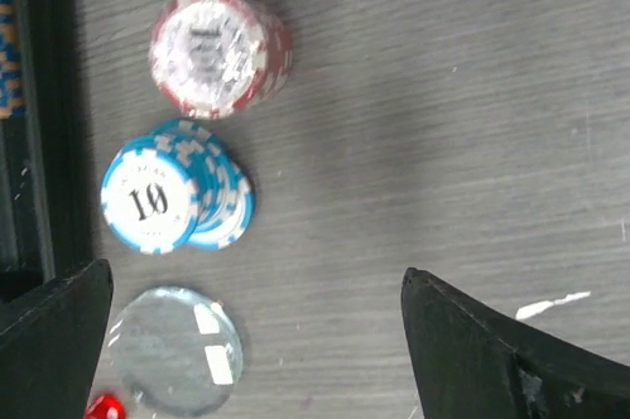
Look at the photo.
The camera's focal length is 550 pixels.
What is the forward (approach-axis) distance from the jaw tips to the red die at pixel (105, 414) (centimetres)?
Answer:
1.2
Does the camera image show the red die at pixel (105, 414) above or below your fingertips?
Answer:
below
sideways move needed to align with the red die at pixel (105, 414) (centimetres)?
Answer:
left 7.4
